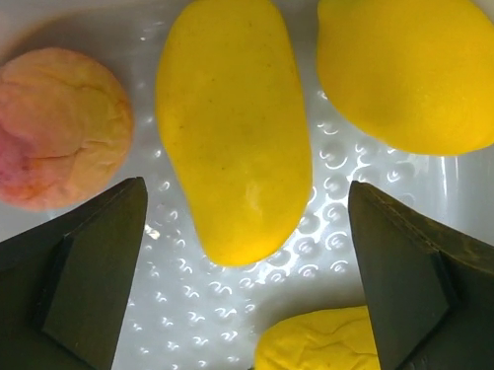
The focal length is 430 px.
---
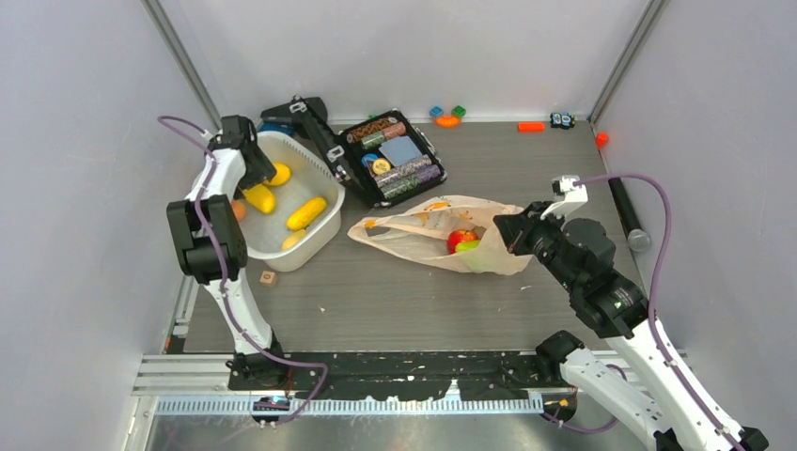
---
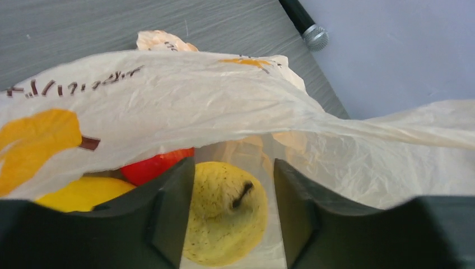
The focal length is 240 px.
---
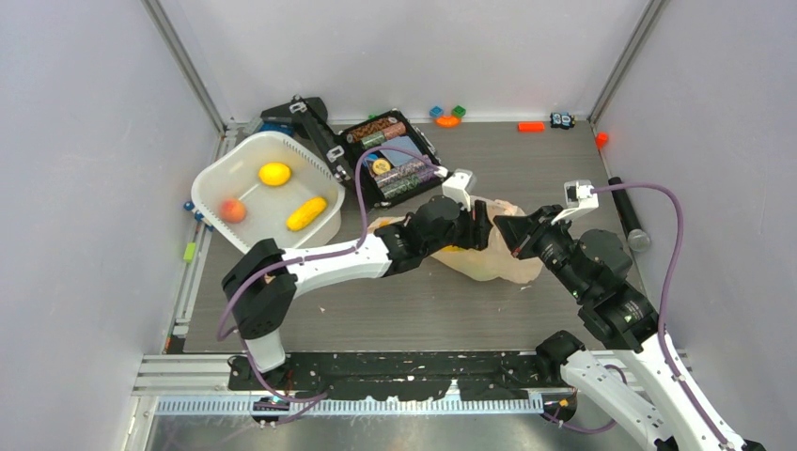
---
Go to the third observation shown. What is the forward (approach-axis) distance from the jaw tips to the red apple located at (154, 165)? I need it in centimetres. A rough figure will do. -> Approx. 4 centimeters.
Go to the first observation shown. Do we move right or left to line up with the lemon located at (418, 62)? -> Right, that's it.
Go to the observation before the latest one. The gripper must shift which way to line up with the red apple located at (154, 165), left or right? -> Left for the red apple located at (154, 165).
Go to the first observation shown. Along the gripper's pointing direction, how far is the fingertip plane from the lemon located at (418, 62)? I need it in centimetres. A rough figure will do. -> 3 centimeters or so.
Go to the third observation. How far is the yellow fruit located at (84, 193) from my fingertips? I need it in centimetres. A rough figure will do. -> 15 centimeters, roughly.
